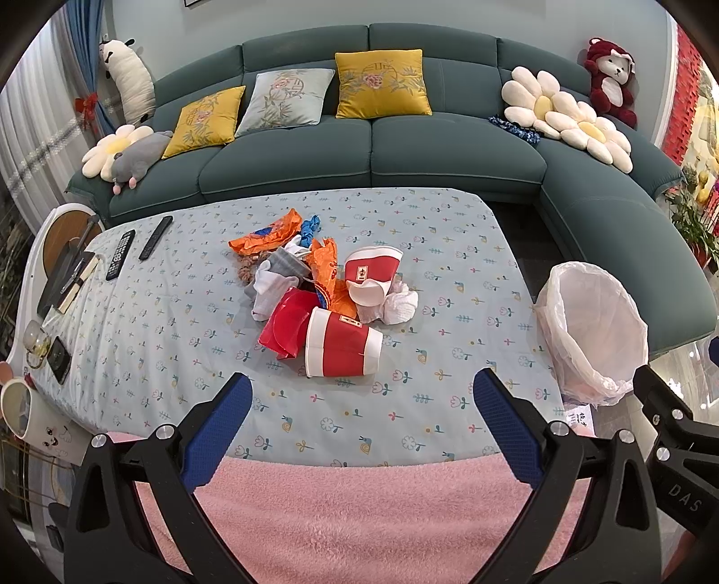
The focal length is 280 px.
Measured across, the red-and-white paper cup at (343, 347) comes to 8.5 cm.
